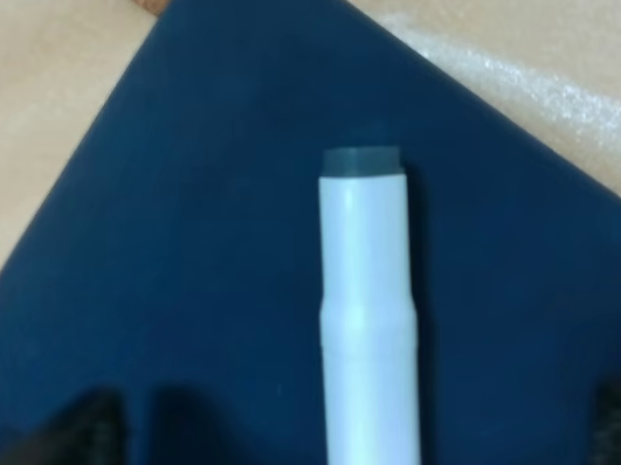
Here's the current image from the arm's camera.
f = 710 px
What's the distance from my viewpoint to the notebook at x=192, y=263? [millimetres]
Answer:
151 millimetres.
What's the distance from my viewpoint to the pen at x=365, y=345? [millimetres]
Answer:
135 millimetres.
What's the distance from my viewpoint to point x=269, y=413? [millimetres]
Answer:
155 millimetres.
